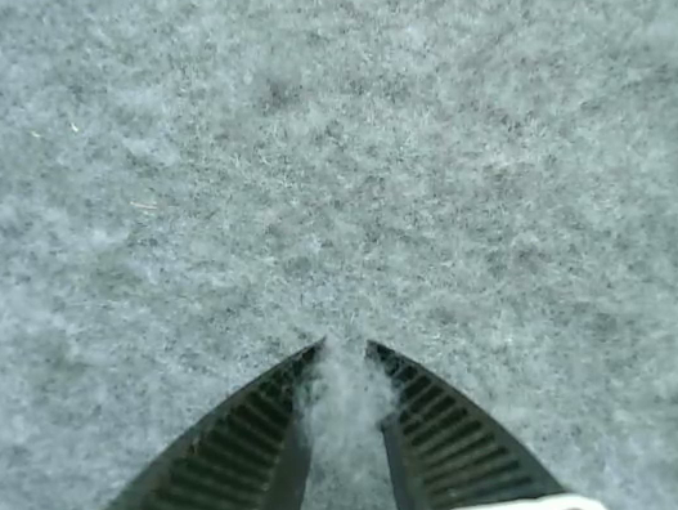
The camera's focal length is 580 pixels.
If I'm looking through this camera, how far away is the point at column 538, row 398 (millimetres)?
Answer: That's 135 mm.
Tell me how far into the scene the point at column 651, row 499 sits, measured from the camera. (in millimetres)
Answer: Somewhere near 131 mm.
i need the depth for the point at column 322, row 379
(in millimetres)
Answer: 135 mm or so.
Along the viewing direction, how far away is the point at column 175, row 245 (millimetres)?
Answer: Maybe 145 mm.
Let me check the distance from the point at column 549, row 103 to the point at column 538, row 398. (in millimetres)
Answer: Approximately 72 mm.
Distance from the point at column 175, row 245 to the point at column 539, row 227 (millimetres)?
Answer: The distance is about 89 mm.
